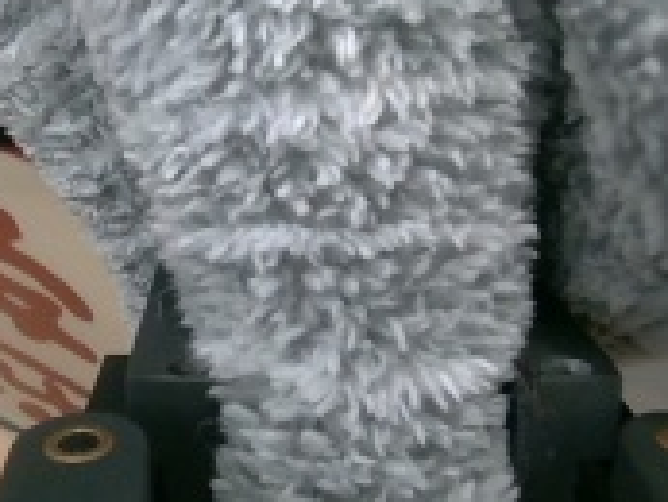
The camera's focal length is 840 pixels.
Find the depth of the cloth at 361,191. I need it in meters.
roughly 0.070 meters
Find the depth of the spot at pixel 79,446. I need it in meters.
roughly 0.073 meters
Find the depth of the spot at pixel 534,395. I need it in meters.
roughly 0.075 meters
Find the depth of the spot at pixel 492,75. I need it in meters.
roughly 0.072 meters
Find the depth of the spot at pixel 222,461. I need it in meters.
roughly 0.076 meters
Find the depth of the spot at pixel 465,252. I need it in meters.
roughly 0.074 meters
